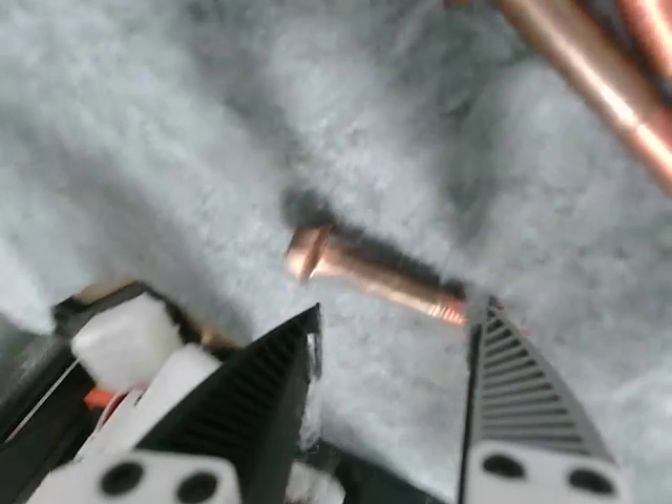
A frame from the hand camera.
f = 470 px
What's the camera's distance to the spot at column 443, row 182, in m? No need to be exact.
0.12 meters

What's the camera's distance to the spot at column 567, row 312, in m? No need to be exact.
0.14 meters

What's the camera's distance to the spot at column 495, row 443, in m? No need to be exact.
0.08 meters

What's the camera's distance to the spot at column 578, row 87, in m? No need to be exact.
0.09 meters

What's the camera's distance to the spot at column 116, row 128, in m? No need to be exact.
0.14 meters

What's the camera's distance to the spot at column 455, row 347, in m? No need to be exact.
0.16 meters

